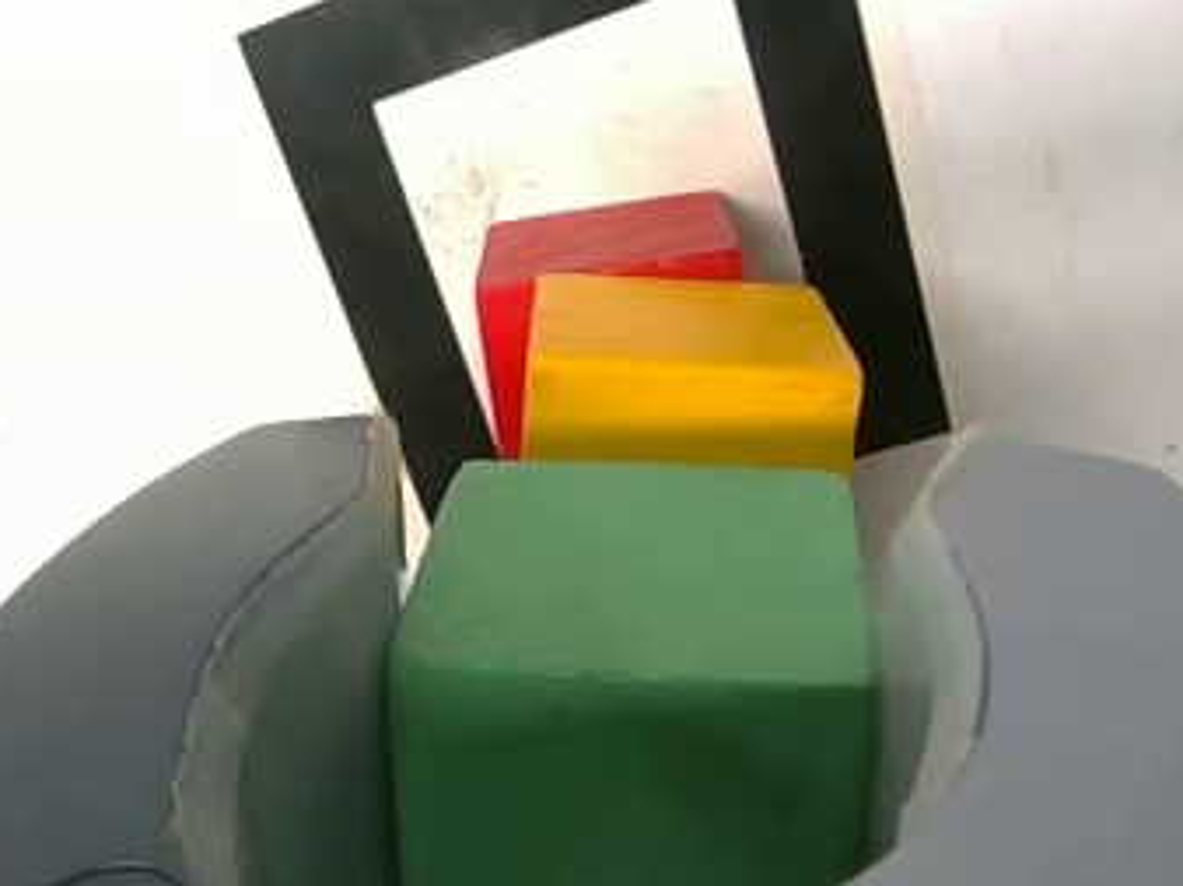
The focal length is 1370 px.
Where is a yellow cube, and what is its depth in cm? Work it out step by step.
Pixel: (652, 372)
Edge pixels: (531, 364), (859, 381)
Apparent size = sqrt((859 - 531)^2 + (381 - 364)^2) = 328 px
Real size: about 3.9 cm
Distance from the camera = focal length * real size / apparent size = 1370 * 3.9 / 328 = 16.3 cm
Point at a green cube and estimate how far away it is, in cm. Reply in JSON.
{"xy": [635, 716], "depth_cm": 10.9}
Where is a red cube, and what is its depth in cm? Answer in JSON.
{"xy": [673, 232], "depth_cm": 21.3}
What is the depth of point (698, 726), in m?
0.108
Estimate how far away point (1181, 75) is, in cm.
21.6
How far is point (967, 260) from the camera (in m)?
0.233
